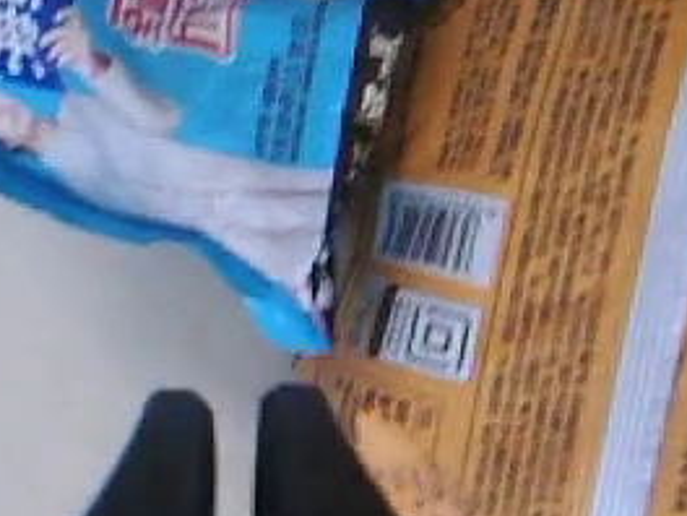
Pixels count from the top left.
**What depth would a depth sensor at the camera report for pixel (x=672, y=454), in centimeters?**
24.1

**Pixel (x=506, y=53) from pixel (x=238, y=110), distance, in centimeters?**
5.3

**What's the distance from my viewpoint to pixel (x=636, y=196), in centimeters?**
23.8

